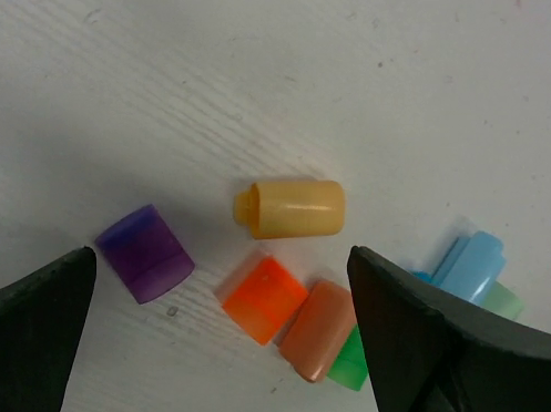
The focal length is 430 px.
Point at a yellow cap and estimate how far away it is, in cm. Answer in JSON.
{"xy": [292, 208], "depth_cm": 17.2}
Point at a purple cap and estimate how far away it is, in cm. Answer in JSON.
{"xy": [145, 253], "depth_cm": 16.6}
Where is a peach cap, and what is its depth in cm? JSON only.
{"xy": [319, 330], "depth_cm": 18.5}
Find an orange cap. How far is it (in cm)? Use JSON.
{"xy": [264, 298], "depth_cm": 17.8}
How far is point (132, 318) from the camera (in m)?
0.18
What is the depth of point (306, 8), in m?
0.18
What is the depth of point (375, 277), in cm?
12.1
